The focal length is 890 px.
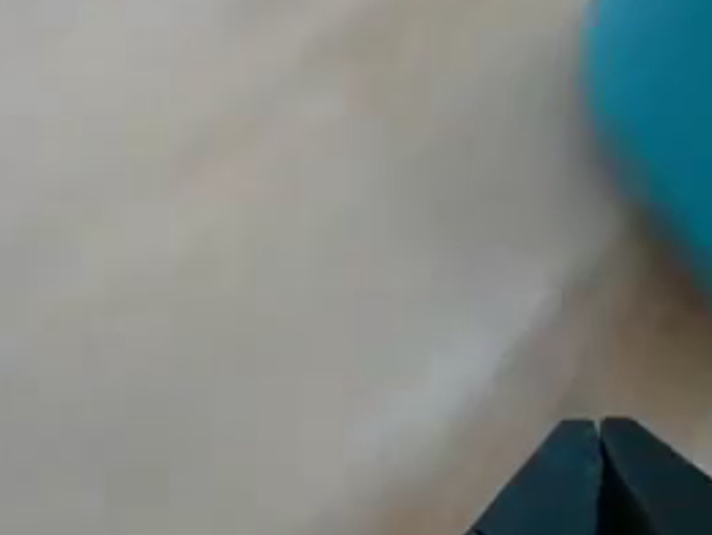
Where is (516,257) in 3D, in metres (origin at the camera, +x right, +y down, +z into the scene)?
(0.033, -0.002, 0.179)

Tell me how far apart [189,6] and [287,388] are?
3.04 inches

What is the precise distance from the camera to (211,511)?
0.517ft

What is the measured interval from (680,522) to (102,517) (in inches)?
4.32

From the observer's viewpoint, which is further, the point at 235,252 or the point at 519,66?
the point at 519,66

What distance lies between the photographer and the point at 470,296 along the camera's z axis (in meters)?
0.176

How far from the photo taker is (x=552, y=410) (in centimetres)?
17.2

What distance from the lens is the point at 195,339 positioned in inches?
6.51

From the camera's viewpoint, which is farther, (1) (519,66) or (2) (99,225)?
(1) (519,66)

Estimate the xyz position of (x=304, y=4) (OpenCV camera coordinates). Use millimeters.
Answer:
(-10, -53, 187)

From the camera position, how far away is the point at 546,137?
0.189 metres

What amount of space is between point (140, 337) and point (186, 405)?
0.047 ft

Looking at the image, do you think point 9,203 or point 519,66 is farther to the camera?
point 519,66

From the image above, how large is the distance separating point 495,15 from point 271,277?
77 mm

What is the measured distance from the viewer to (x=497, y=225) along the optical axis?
18.1 cm

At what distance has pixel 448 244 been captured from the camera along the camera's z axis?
17.8 cm

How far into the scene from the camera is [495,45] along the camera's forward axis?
7.58 inches

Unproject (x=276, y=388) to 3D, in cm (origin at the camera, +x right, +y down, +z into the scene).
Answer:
(-1.4, 2.2, 16.5)

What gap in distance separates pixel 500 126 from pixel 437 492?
7.7 cm

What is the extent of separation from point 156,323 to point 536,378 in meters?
0.072

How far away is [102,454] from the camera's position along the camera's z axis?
0.517 ft
